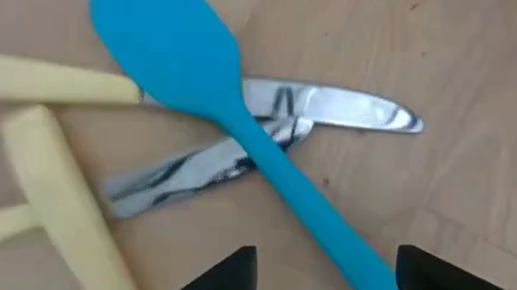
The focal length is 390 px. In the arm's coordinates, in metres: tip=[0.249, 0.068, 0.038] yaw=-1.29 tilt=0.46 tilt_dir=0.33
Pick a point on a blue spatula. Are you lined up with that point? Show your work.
Blue spatula: at (250, 132)
Spot straight below the gripper: (317, 252)
Gap right in the image ≈ -0.025 m
Gap up in the image ≈ 0.046 m
Image right, in the arm's axes = (cos(yaw), sin(yaw)) = (cos(-1.29), sin(-1.29)) = (0.277, -0.961)
Image up, in the arm's axes = (-sin(yaw), cos(yaw)) = (0.961, 0.277)
Move = gap right × image right + gap up × image up = -0.025 × (0.277, -0.961) + 0.046 × (0.961, 0.277) = (0.037, 0.037) m
Target = tip + move = (0.249, 0.068) + (0.037, 0.037) = (0.286, 0.105) m
Distance to move = √(0.037² + 0.037²) = 0.052 m
Lined up (within 0.02 m)? 0.052 ≥ 0.02, so no
